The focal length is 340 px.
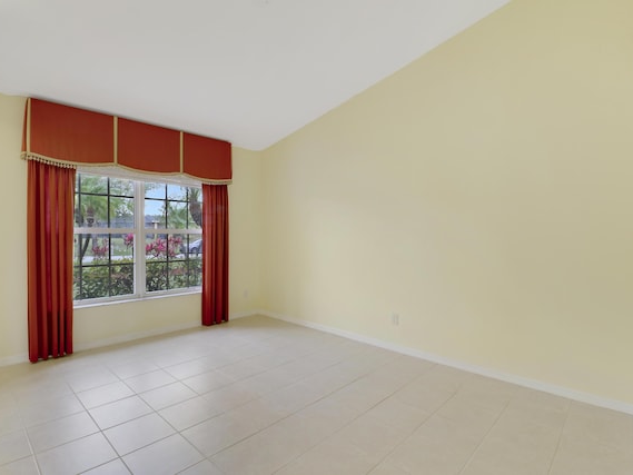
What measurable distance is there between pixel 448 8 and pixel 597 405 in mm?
3334

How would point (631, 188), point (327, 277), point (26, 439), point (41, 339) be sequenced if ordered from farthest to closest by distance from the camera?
1. point (327, 277)
2. point (41, 339)
3. point (631, 188)
4. point (26, 439)

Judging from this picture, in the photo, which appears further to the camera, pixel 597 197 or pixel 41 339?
pixel 41 339

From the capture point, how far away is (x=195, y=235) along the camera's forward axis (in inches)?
181

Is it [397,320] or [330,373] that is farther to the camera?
[397,320]

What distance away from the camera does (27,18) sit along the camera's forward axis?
2285 millimetres

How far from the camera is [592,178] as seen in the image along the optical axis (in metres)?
2.63

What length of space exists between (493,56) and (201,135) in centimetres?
335

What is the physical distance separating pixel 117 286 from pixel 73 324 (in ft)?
1.94

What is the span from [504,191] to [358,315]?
2006mm

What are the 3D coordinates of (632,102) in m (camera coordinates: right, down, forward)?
(2.23, -0.95, 2.49)

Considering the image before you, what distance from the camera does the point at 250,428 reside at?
2.17m

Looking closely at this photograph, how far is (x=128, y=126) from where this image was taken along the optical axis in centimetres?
371

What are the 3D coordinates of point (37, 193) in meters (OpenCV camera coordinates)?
(-2.64, -0.42, 3.12)

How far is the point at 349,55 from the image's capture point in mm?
3279

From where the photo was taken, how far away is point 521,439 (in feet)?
7.03

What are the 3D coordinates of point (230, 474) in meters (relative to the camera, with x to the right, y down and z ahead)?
(-0.45, 1.23, 1.75)

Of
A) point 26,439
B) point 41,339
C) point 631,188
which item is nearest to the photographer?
point 26,439

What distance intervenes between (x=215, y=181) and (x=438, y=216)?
113 inches

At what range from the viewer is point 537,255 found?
9.34ft

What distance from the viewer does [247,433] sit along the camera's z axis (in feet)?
6.95

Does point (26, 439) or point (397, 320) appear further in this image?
point (397, 320)

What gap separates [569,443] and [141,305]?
4.08 metres
